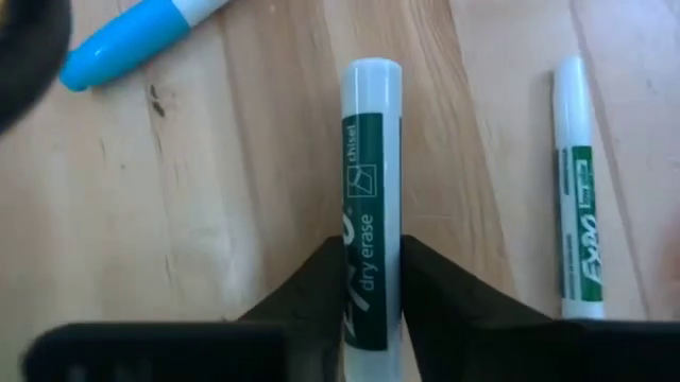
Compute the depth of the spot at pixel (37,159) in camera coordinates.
around 8.7 cm
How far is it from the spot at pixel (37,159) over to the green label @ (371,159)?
around 8.5 cm
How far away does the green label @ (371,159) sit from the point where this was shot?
around 8.6 cm
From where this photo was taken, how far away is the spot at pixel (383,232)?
around 8.6 cm
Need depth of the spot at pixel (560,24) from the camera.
around 10.4 cm
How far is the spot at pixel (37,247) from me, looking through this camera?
around 8.7 cm
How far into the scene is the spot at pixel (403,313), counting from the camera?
around 9.6 cm
